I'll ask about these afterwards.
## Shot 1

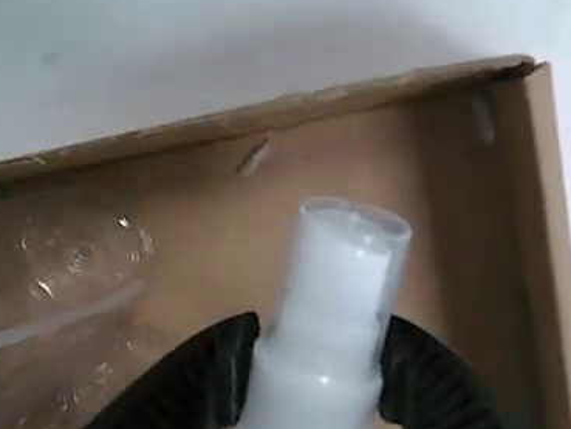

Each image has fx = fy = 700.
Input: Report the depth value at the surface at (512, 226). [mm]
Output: 184 mm
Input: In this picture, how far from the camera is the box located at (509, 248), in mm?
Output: 186 mm
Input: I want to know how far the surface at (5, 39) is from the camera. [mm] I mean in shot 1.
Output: 209 mm
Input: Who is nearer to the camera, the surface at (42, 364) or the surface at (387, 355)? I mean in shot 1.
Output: the surface at (387, 355)
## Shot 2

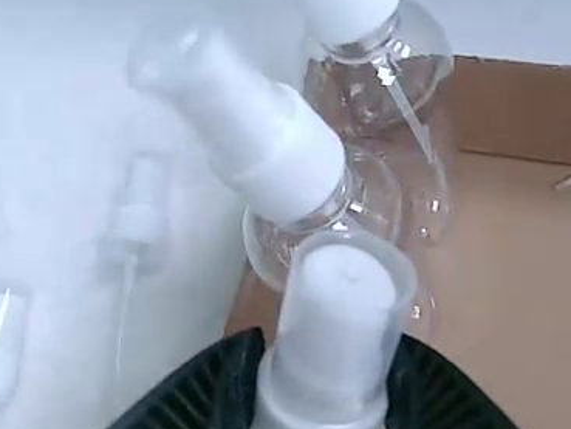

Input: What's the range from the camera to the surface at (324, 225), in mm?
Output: 153 mm
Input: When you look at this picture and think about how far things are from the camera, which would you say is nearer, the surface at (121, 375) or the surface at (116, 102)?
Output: the surface at (121, 375)
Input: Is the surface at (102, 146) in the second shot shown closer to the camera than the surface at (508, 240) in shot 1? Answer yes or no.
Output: no
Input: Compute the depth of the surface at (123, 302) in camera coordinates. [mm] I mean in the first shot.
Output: 213 mm
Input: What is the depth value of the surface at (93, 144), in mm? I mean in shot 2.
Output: 317 mm
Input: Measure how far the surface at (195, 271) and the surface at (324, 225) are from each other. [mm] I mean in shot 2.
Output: 129 mm
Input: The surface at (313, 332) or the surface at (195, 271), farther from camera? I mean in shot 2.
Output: the surface at (195, 271)
